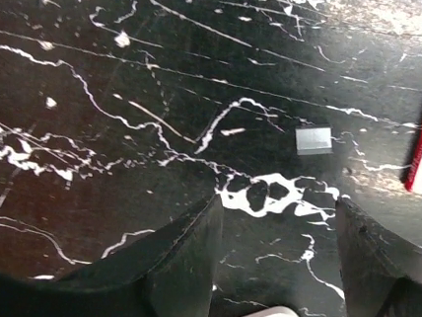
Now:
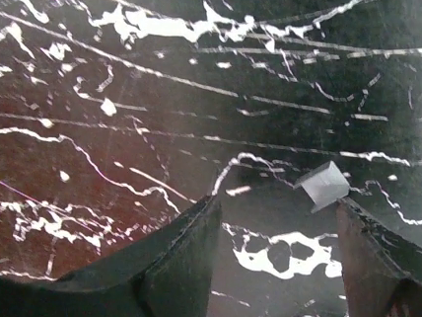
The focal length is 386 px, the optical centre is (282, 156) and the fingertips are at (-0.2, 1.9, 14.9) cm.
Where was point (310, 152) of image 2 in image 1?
[303, 103]
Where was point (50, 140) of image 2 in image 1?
[45, 64]
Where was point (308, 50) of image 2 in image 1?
[317, 19]
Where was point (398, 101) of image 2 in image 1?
[377, 69]
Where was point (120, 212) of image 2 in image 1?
[105, 145]
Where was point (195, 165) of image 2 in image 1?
[197, 104]
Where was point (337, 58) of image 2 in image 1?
[338, 29]
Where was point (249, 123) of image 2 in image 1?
[256, 72]
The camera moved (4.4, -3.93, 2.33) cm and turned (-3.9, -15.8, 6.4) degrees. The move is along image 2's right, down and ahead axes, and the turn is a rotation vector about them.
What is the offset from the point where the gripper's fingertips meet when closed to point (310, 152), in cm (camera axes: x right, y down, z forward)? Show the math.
In image 1: (303, 103)
Lens distortion: small
Corrected for the turn = (303, 103) rotated by (3.9, 15.8, -6.4) degrees = (407, 64)
Disparity in x = 407 − 310 = 97 px
Pixels from centre = 407 − 282 = 125 px
Depth = (focal length × move right − pixels from centre × move ahead) / disparity = (386 × 4.4 − 125 × 2.33) / 97 = (1698.4 − 291.25) / 97 = 1407.15 / 97 = 14.5 cm
Right of the camera = (x − centre x) × depth / focal length = (310 − 282) × 14.5 / 386 = 1.1 cm
Down from the camera = (y − centre y) × depth / focal length = (152 − 156) × 14.5 / 386 = -0.2 cm
Offset = (right, down, depth) − fingertips = (1.1, -0.2, 14.5) − (-0.2, 1.9, 14.9) = (1.3, -2.1, -0.4) cm
If I closed now, would that point be between the fingertips? maybe
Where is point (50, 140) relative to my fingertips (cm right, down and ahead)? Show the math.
In image 1: (45, 64)
Lens distortion: small
Corrected for the turn = (45, 64) rotated by (3.9, 15.8, -6.4) degrees = (162, 67)
Disparity in x = 162 − 50 = 112 px
Pixels from centre = 162 − 282 = -120 px
Depth = (focal length × move right − pixels from centre × move ahead) / disparity = (386 × 4.4 − (-120) × 2.33) / 112 = (1698.4 − (-279.6)) / 112 = 1978 / 112 = 17.7 cm
Right of the camera ≈ -10.8 cm
Down from the camera ≈ -0.7 cm
Offset = (right, down, depth) − fingertips = (-10.8, -0.7, 17.7) − (-0.2, 1.9, 14.9) = (-10.6, -2.6, 2.8) cm
If I closed now, would that point be between the fingertips? no
